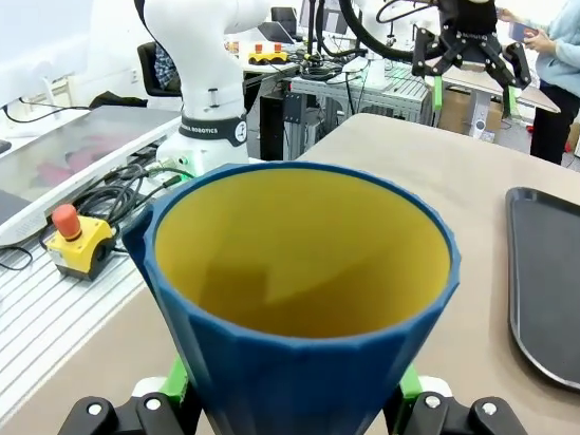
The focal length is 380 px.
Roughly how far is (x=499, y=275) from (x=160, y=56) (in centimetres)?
230.9

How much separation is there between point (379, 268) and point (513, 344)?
23.3 centimetres

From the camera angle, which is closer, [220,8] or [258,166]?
[258,166]

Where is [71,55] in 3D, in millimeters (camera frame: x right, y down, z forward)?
(-680, -516, 982)

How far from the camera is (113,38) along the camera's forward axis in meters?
2.28

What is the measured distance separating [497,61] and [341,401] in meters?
0.46

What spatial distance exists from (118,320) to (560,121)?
1.84 meters

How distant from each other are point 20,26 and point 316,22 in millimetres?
1481

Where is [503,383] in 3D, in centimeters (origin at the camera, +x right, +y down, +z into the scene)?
(15.9, 12.2, 23.3)

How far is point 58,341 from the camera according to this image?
41.6 cm

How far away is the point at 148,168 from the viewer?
65.1 cm

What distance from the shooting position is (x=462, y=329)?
0.28m

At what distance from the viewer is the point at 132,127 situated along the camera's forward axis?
0.87 metres

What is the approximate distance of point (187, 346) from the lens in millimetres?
76

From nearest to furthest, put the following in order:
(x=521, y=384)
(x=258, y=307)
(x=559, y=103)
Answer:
(x=258, y=307)
(x=521, y=384)
(x=559, y=103)

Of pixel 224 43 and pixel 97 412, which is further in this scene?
pixel 224 43

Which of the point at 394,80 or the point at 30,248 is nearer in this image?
the point at 30,248

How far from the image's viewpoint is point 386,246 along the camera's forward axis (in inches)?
4.40

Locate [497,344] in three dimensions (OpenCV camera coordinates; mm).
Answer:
(168, 101, 265)

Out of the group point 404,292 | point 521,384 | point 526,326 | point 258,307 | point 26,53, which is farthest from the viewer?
point 26,53

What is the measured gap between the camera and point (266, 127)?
235.8cm

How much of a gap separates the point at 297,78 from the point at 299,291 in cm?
167.8

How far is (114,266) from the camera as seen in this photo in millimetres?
544
